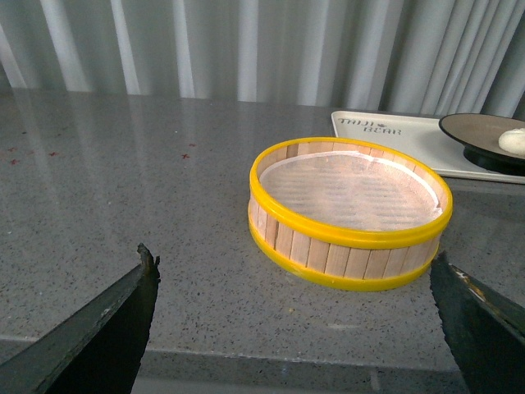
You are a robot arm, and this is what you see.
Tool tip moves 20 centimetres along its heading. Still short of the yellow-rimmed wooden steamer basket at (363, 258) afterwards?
nope
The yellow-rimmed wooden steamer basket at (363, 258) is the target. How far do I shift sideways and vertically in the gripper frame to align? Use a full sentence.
The sideways and vertical offset from the gripper's axis to the yellow-rimmed wooden steamer basket at (363, 258) is 7.9 centimetres to the right and 11.3 centimetres down.
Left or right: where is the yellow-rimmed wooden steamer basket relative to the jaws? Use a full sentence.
To grasp the yellow-rimmed wooden steamer basket, the jaws have to slide right.
